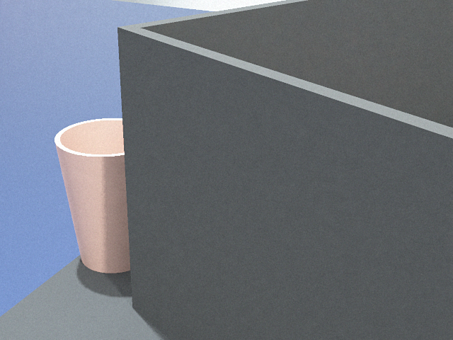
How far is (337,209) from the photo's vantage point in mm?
261

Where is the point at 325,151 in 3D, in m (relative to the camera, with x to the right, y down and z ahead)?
(0.037, -0.007, 0.258)

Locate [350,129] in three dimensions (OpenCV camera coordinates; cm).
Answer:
(4.4, -1.4, 24.6)

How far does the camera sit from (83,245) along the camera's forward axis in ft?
1.477

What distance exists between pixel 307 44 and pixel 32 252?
1885mm

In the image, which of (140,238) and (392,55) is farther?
(392,55)

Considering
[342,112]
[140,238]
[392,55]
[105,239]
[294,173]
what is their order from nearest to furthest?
[342,112]
[294,173]
[140,238]
[105,239]
[392,55]

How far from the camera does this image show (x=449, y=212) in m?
0.223

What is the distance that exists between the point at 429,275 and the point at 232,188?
103 mm

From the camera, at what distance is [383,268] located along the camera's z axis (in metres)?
0.251

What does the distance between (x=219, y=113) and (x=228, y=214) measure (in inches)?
1.87

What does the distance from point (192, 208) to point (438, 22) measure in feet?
0.927

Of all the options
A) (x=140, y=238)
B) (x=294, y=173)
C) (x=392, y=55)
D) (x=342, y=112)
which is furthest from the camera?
(x=392, y=55)

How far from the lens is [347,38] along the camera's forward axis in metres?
0.455

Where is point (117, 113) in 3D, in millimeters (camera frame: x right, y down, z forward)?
(-528, -271, 3337)

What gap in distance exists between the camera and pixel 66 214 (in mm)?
2398

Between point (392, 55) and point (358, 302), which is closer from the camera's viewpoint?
point (358, 302)

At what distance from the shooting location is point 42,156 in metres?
2.857

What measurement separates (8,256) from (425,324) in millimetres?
2054

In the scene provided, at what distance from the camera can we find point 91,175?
1.362ft

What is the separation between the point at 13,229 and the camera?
7.528ft

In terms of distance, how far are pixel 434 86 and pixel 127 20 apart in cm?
486.8
